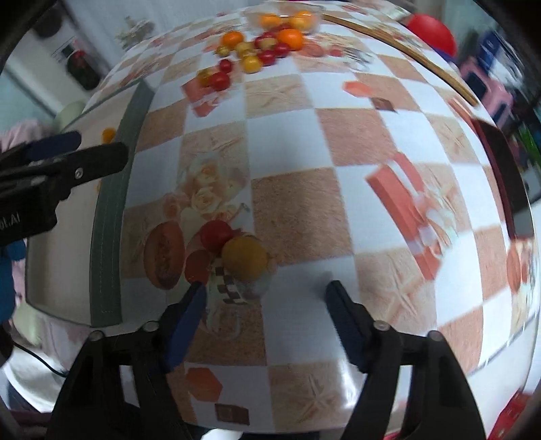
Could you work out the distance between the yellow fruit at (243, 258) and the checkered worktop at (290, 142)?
The distance of the yellow fruit at (243, 258) from the checkered worktop at (290, 142) is about 10.1 cm.
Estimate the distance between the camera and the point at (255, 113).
The point at (255, 113) appears at a camera distance of 17.2 cm.
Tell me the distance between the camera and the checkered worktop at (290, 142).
The checkered worktop at (290, 142) lies at roughly 15.7 cm from the camera.
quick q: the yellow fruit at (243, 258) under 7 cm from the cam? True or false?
False.
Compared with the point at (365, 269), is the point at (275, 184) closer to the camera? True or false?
False.
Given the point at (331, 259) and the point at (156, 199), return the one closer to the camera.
Of the point at (331, 259) and the point at (156, 199), nearest the camera position is the point at (331, 259).
